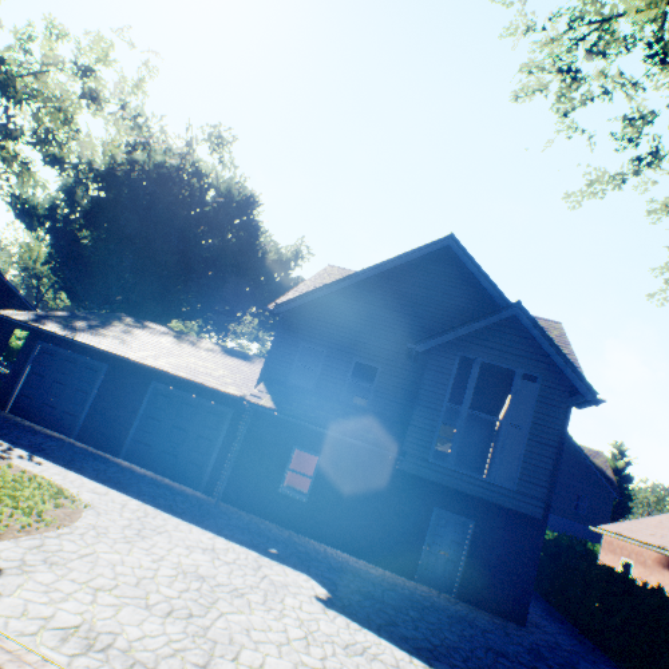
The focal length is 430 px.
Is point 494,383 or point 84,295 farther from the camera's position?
point 84,295

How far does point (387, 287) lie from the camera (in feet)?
51.6

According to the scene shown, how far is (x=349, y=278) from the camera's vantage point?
51.1 feet

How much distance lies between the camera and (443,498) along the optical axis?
44.2 feet

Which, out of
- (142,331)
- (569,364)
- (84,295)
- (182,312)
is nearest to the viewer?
(569,364)

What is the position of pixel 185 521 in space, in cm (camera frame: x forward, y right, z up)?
(1078, -382, -478)

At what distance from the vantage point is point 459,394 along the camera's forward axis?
23.4 meters

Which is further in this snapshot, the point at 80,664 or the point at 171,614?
the point at 171,614

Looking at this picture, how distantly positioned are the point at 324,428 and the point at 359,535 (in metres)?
3.58

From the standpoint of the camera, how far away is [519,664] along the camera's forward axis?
922 cm

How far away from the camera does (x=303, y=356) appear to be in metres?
19.6

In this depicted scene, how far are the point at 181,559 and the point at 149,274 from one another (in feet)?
130

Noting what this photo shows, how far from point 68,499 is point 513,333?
41.9 ft

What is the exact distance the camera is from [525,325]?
1301 centimetres

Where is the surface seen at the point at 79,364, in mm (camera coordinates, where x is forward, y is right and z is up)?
(16576, -10053, -1193)

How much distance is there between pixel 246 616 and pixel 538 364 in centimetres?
1051

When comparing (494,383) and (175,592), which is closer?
(175,592)

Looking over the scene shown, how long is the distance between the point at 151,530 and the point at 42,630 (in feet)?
15.1

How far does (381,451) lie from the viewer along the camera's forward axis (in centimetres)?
1273

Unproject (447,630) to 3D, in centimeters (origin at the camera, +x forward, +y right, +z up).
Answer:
(967, 256, -672)

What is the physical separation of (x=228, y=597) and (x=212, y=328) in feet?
179

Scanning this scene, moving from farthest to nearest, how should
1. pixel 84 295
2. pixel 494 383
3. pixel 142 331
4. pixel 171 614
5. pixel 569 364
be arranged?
pixel 84 295 > pixel 494 383 > pixel 142 331 > pixel 569 364 > pixel 171 614

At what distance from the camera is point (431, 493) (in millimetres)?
13553
